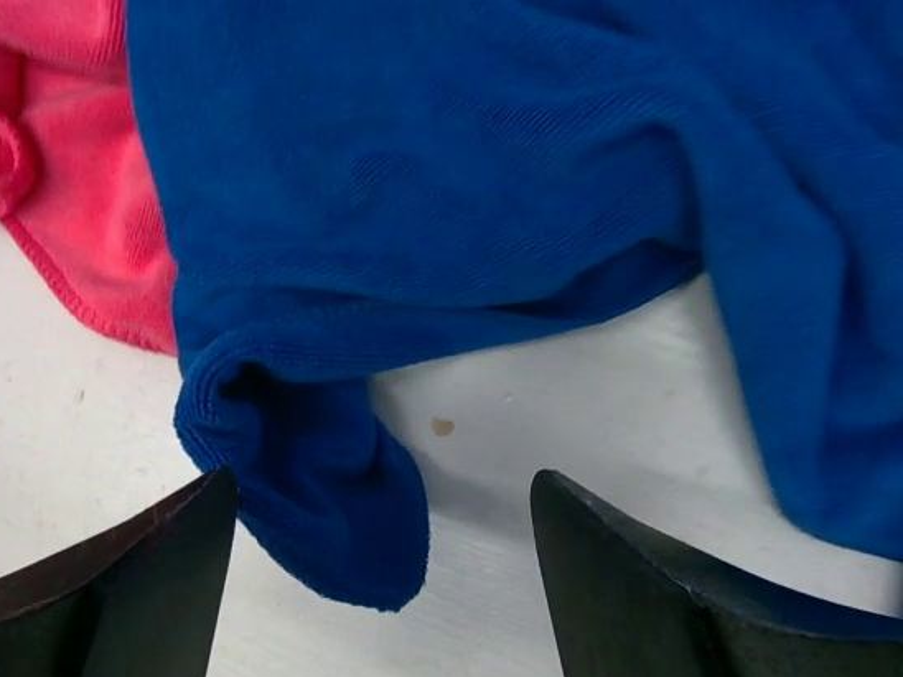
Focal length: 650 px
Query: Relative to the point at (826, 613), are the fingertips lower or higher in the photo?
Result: Higher.
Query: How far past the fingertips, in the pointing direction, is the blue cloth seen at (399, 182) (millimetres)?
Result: 66 mm.
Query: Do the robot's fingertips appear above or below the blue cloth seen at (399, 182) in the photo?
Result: Below.
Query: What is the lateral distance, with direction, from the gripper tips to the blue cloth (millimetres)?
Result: 4 mm to the right.
